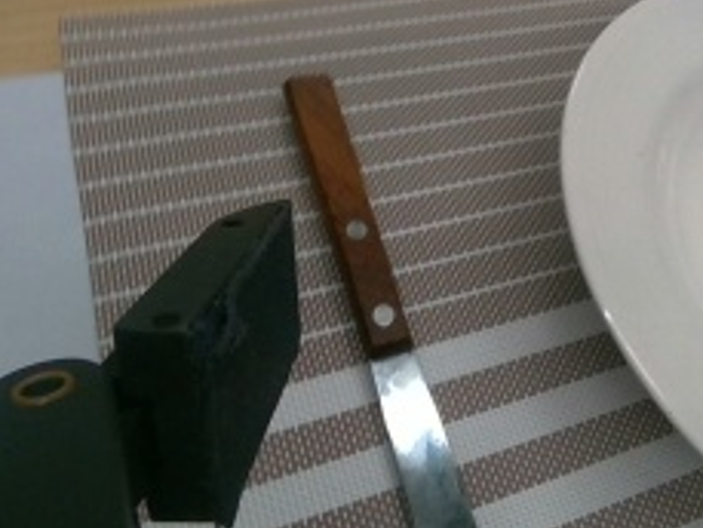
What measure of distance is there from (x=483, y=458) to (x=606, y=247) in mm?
65

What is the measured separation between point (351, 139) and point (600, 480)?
0.124 m

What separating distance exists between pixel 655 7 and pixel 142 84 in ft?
0.576

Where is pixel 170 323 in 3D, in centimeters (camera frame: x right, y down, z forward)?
(-1.8, 0.6, 7.2)

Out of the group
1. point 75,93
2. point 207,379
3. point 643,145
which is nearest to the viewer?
point 207,379

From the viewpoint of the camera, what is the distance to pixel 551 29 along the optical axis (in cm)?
25.6

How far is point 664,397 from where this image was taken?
0.149 meters

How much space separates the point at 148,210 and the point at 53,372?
141mm

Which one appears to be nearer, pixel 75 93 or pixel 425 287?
pixel 425 287

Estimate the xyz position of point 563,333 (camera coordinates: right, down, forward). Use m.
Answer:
(0.064, 0.021, 0.194)

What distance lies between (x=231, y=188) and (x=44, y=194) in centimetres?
5.3

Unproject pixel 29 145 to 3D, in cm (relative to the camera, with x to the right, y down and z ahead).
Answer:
(-9.8, -3.7, 21.6)

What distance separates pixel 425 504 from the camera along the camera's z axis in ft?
0.555

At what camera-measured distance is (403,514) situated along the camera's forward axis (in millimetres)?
170

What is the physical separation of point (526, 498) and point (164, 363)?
0.131 meters

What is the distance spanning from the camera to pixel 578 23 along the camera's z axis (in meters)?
0.259

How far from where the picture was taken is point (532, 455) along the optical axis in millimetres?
177

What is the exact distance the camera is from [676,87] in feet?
0.677

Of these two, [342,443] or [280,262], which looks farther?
[342,443]

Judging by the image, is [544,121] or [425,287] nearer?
[425,287]

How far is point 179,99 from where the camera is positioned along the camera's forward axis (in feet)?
0.748

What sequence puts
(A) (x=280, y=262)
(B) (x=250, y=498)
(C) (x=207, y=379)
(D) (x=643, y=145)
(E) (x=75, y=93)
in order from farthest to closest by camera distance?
(E) (x=75, y=93)
(D) (x=643, y=145)
(B) (x=250, y=498)
(A) (x=280, y=262)
(C) (x=207, y=379)

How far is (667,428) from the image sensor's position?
182mm
